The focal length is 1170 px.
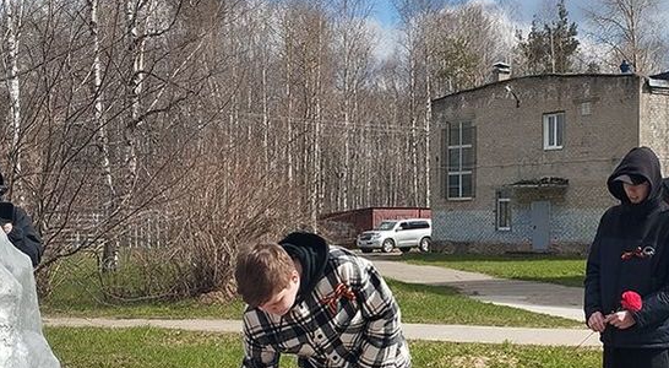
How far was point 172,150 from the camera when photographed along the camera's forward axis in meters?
17.7

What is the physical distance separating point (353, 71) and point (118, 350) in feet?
138

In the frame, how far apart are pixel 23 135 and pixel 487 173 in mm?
28183

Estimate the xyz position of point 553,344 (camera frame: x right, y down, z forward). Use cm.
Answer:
(274, 200, 1442)

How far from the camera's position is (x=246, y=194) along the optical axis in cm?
1988

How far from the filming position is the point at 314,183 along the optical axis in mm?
24959

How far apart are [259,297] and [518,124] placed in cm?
3623

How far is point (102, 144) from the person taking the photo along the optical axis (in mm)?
15413

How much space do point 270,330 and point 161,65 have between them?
39.4ft

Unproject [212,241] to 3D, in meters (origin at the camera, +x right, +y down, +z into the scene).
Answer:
(-2.04, 0.97, 19.89)

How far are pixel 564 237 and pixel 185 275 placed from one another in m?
20.4

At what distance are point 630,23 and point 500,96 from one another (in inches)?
441

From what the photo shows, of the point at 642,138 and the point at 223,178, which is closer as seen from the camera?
the point at 223,178

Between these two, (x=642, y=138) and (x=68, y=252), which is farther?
(x=642, y=138)

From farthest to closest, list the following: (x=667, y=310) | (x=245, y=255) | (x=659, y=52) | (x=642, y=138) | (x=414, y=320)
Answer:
(x=659, y=52) → (x=642, y=138) → (x=414, y=320) → (x=667, y=310) → (x=245, y=255)

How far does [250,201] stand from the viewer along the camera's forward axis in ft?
65.3

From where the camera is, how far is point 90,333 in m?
15.1

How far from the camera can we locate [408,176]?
60.3 meters

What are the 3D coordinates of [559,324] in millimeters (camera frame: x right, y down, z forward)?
(3348, 2085, 17149)

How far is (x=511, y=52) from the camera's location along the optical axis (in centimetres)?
5863

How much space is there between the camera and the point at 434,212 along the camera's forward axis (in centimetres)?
4406

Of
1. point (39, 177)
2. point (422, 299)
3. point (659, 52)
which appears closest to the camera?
point (39, 177)

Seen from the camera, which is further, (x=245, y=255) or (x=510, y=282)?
(x=510, y=282)
